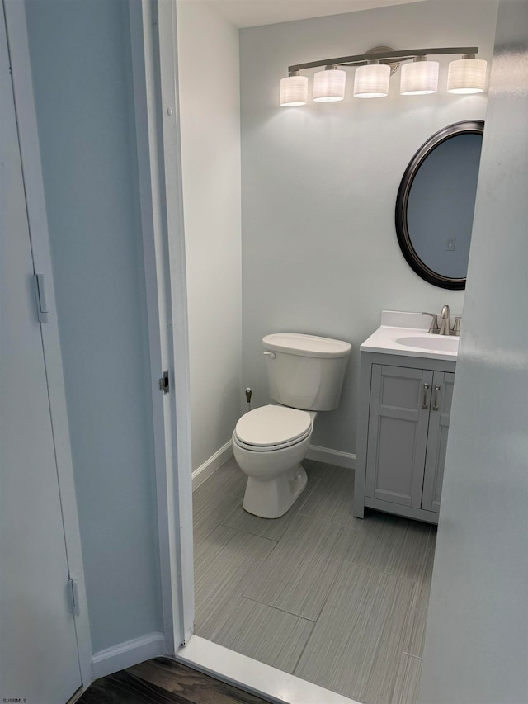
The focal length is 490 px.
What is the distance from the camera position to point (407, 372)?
2.17 m

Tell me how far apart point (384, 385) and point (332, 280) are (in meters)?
0.76

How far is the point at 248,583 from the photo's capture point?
6.57ft

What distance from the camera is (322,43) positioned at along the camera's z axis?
2.45 m

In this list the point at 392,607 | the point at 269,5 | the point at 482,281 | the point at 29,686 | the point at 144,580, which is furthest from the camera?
the point at 269,5

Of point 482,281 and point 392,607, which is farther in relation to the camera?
point 392,607

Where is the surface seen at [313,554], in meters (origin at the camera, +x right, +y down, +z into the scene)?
(0.22, 0.90, 2.18)

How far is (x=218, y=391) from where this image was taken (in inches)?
111

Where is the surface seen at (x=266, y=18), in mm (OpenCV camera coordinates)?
(14, -1673, 2457)

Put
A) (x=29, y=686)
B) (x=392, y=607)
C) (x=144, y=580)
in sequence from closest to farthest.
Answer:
1. (x=29, y=686)
2. (x=144, y=580)
3. (x=392, y=607)

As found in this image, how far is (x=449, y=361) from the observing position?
2082 millimetres

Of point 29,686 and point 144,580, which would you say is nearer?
point 29,686

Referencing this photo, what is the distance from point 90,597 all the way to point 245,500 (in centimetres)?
107

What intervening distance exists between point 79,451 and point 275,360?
4.75 ft

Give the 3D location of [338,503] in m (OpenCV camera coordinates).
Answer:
(0.39, 0.79, 2.57)

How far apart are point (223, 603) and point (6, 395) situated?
1.22 metres

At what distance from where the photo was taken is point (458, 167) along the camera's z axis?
2.39m

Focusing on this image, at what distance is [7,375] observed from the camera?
1.16 m

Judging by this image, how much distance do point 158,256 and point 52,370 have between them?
0.42 m

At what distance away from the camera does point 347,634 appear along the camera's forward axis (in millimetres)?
1758

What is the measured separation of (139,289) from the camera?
137 cm

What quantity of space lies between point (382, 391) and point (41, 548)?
4.98ft
